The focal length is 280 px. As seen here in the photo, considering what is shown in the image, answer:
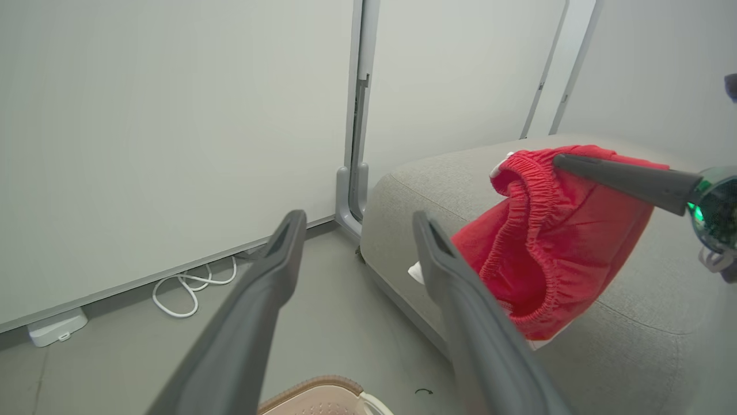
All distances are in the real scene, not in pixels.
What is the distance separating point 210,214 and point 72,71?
0.350m

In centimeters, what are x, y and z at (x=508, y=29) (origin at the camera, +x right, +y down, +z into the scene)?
(53.3, -64.5, 104.3)

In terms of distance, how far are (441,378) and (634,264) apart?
1.297ft

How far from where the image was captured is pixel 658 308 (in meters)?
0.299

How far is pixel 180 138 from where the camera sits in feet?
1.797

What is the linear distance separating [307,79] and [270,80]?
0.091 metres

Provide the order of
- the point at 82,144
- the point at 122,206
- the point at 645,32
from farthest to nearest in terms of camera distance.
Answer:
the point at 645,32
the point at 122,206
the point at 82,144

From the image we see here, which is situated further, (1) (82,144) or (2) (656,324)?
(1) (82,144)

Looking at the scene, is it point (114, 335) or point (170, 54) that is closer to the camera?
point (170, 54)

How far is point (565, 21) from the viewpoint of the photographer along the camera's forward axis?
1.222m

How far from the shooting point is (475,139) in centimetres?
124.5

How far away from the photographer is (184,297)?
26.29 inches

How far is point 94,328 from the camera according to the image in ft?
1.882

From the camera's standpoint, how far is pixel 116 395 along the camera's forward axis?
1.538ft

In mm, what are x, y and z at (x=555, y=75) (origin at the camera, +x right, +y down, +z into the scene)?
(905, -596, 1323)

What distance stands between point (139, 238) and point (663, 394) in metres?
0.864

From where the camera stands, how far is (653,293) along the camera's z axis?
1.024ft

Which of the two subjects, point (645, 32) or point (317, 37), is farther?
point (645, 32)

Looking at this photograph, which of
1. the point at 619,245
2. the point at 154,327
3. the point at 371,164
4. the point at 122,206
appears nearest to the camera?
the point at 619,245

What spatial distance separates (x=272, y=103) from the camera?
0.633 metres

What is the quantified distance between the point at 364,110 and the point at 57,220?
27.57 inches

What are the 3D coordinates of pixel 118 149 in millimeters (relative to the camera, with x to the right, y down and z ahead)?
(-453, -90, 491)

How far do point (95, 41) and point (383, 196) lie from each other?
550mm
